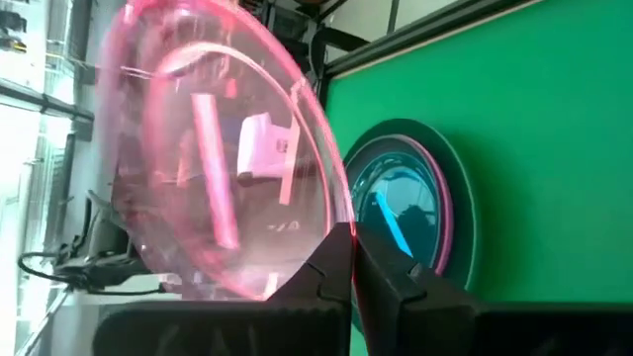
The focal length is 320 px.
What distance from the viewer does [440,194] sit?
293 mm

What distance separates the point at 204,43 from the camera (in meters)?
0.135

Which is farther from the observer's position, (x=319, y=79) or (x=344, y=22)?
(x=344, y=22)

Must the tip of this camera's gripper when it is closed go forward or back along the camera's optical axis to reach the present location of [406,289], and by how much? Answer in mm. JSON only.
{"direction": "back", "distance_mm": 47}

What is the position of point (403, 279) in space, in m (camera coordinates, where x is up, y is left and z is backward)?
(-0.021, -0.018, -0.066)

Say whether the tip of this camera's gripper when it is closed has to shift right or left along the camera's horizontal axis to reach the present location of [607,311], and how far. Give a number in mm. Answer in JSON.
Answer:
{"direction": "right", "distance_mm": 21}

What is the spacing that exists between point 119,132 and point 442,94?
1.026ft

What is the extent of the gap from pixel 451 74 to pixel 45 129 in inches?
161.93

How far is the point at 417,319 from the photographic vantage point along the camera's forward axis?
0.052 m

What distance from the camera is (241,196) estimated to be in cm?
14.6

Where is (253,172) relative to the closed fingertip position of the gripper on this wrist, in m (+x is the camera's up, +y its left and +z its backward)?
(0.022, 0.038, -0.030)

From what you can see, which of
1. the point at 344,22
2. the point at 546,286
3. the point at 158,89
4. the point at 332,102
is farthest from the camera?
the point at 344,22

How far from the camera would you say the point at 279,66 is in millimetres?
119

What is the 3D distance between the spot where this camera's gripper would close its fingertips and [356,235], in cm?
1.7

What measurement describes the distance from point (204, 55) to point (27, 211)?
13.719 feet

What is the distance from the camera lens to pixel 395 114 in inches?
16.61

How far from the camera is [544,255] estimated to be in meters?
0.241

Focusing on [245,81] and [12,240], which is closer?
[245,81]

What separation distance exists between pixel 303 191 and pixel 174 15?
0.304ft

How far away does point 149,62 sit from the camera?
0.496ft

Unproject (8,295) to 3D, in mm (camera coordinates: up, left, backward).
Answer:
(-1118, 2999, -3081)

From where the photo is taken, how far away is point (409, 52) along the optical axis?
0.409 m

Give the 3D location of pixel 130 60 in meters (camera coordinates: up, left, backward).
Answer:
(0.057, 0.090, -0.152)

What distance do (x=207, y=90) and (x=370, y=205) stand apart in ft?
0.943

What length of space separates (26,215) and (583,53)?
429.8cm

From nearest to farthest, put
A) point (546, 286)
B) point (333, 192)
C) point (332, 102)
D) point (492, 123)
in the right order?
point (333, 192), point (546, 286), point (492, 123), point (332, 102)

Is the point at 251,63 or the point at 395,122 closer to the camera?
the point at 251,63
